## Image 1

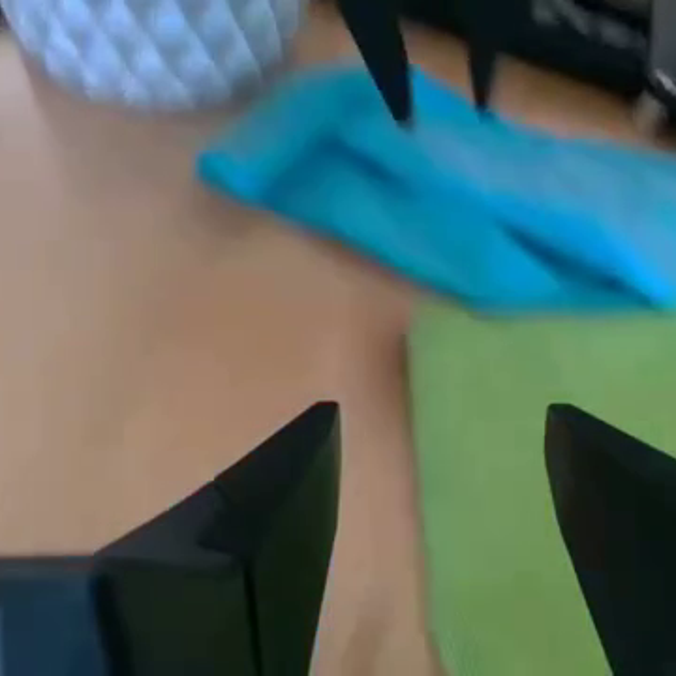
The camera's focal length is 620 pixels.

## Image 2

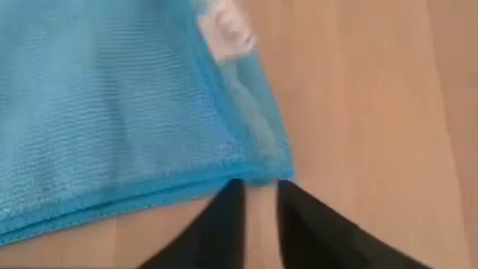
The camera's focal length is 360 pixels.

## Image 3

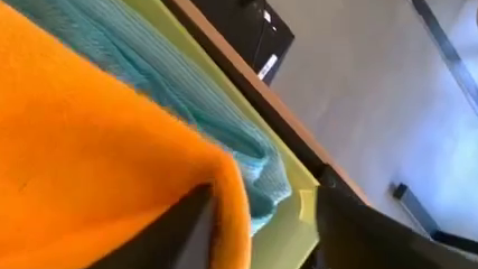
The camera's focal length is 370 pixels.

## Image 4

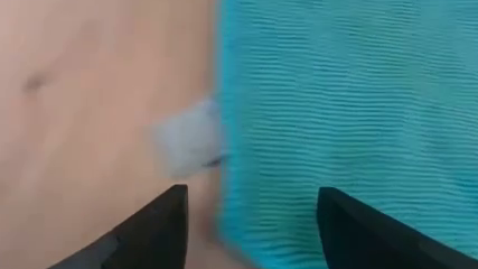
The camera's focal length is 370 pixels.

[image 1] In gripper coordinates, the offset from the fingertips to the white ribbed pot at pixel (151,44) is one hundred three millimetres left, seventy-nine millimetres up and one hundred fifty-eight millimetres forward.
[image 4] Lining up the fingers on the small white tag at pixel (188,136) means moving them twenty-two millimetres left and eighteen millimetres up.
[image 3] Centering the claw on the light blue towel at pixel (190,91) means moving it twenty-five millimetres left and twenty-four millimetres up.
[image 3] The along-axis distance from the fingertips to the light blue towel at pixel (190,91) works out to fifty-eight millimetres.
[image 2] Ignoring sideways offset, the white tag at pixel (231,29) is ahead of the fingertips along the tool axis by seventy-nine millimetres.
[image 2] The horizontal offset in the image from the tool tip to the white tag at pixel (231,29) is eight millimetres left.
